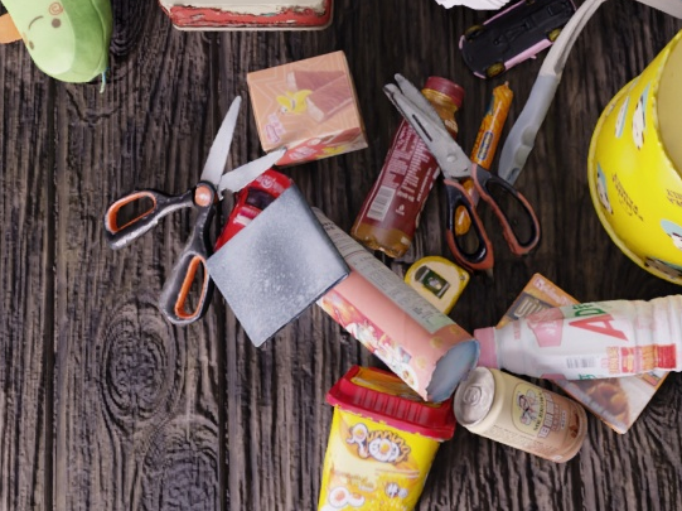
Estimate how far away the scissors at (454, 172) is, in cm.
108.7
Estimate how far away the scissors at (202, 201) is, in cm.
109.0
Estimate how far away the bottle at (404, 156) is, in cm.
111.3
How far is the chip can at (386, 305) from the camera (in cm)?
104.5
